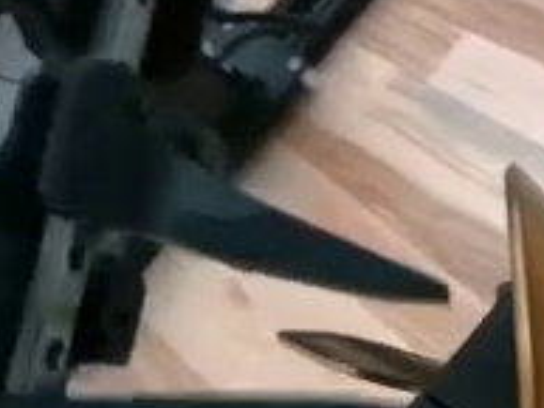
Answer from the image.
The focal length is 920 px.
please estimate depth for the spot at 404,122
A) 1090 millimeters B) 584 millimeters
B
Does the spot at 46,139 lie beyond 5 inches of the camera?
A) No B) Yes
B
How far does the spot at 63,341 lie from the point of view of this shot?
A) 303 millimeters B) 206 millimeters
B
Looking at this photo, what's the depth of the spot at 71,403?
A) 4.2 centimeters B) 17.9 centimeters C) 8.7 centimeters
B
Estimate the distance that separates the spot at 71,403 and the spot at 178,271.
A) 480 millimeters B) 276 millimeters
A
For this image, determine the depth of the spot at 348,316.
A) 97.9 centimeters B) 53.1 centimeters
B
